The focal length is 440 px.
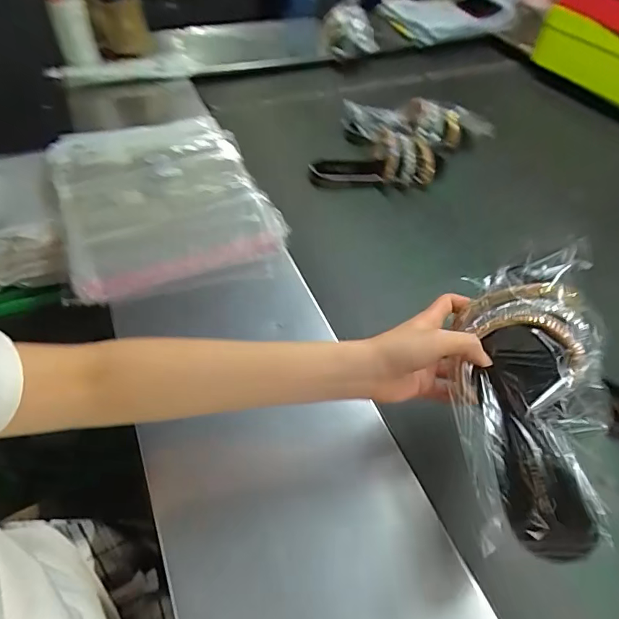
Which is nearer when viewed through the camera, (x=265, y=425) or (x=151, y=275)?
(x=265, y=425)

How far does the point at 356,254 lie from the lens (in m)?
0.827

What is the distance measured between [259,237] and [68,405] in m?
0.353

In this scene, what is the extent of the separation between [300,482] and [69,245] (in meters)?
0.429

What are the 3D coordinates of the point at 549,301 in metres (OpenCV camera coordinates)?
(0.186, -0.006, 0.344)

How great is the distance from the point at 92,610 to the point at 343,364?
0.357 meters

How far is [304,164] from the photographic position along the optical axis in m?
0.802

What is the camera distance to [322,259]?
84.9 cm

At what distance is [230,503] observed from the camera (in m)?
0.511

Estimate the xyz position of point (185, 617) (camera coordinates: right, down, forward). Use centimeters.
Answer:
(-9.9, 24.6, 35.4)

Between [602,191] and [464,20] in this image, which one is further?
[464,20]

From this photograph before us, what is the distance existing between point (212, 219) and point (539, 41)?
3.016ft

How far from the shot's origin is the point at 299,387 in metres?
0.358

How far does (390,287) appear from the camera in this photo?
2.785 ft

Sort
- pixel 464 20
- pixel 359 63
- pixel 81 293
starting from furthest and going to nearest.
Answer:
pixel 464 20 > pixel 359 63 > pixel 81 293

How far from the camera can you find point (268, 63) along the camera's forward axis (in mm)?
1044

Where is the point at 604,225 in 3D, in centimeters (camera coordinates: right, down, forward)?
(54.4, -15.4, 81.8)

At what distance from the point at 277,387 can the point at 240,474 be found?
0.210 metres

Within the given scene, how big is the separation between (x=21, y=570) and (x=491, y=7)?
57.52 inches

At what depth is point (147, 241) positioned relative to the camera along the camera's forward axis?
59.8 centimetres

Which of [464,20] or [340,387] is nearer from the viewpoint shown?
[340,387]

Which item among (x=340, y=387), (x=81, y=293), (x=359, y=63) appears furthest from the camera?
(x=359, y=63)

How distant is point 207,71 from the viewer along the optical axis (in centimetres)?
104.9
